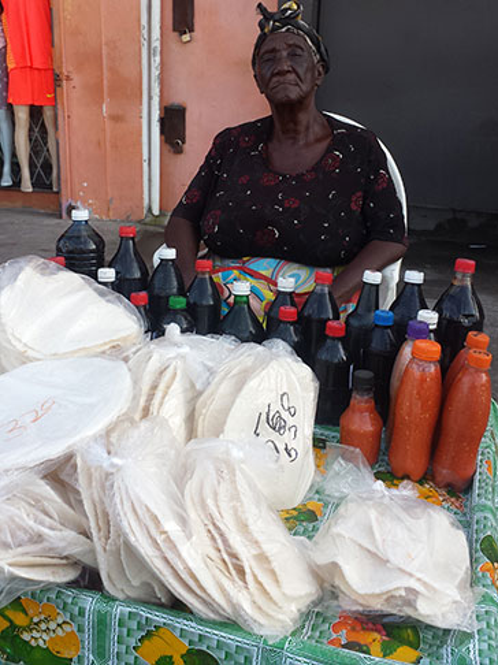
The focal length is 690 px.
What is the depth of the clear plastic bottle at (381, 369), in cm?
166.8
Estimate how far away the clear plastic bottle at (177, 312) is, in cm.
185.9
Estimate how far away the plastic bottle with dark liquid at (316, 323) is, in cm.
182.1
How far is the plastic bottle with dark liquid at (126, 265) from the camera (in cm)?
210.2
